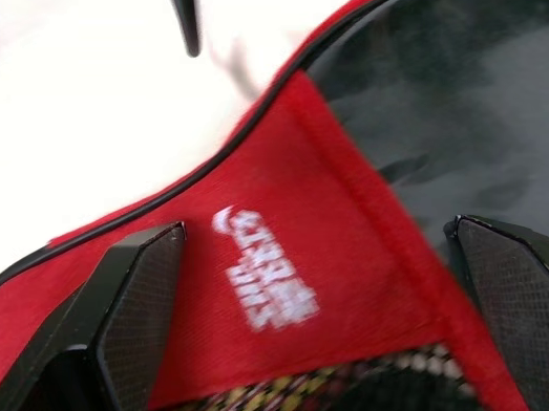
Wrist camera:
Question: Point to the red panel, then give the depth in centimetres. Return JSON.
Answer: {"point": [291, 260], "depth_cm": 10.0}

